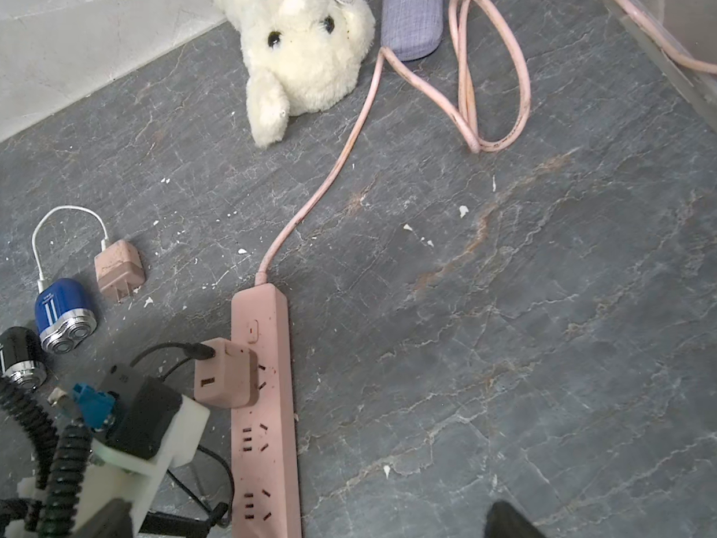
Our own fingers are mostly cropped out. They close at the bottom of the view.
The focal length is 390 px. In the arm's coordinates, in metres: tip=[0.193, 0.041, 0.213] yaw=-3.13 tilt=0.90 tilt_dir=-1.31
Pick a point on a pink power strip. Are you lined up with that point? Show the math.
Pink power strip: at (266, 470)
Going straight down, the gripper lands at: (400, 488)
Gap right in the image ~ -0.093 m
Gap up in the image ~ 0.010 m
Image right, in the arm's axes = (cos(yaw), sin(yaw)) = (cos(-3.13), sin(-3.13)) = (-1.000, -0.012)
Image up, in the arm's axes = (-sin(yaw), cos(yaw)) = (0.012, -1.000)
Move = gap right * image right + gap up * image up = -0.093 * (-1.000, -0.012) + 0.010 * (0.012, -1.000) = (0.093, -0.009) m
Goal = tip + move = (0.193, 0.041) + (0.093, -0.009) = (0.286, 0.032) m
Distance to move = sqrt(0.093**2 + (-0.009)**2) = 0.093 m
Lined up (within 0.02 m)? 0.093 >= 0.02, so no
